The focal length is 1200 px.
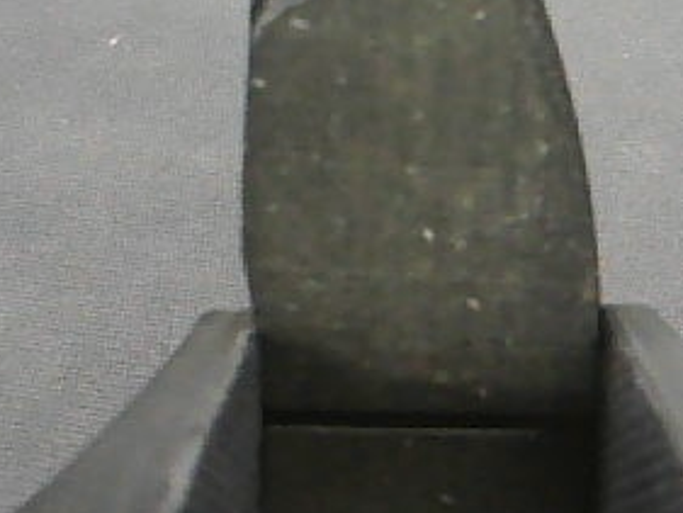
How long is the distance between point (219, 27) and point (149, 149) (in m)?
0.089

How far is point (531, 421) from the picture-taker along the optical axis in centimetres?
12.2

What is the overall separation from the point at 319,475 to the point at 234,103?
1.373ft

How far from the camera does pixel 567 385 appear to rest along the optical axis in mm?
121

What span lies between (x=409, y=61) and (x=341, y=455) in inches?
1.56

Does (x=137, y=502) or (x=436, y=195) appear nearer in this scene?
(x=137, y=502)

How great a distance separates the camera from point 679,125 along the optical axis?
1.593 ft

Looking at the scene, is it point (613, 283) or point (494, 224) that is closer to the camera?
point (494, 224)

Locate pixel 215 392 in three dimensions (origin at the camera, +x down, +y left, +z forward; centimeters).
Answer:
(1.1, 1.1, 10.7)

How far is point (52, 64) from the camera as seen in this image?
1.865ft

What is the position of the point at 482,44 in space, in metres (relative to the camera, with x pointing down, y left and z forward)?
(-0.021, -0.014, 0.115)

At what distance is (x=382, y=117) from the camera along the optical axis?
0.117m

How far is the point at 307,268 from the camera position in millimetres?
119

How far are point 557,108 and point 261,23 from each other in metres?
0.030

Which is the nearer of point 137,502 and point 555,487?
point 137,502

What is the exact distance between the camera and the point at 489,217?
118mm

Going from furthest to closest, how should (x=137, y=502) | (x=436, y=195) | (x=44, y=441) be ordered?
1. (x=44, y=441)
2. (x=436, y=195)
3. (x=137, y=502)

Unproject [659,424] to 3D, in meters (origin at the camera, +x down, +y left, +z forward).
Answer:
(0.014, -0.026, 0.099)

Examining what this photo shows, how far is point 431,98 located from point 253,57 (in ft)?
0.058

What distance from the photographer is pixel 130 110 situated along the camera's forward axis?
536 millimetres

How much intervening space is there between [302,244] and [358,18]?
23mm

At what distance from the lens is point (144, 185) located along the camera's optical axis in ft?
1.638

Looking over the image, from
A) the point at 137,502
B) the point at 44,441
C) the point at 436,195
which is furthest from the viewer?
the point at 44,441
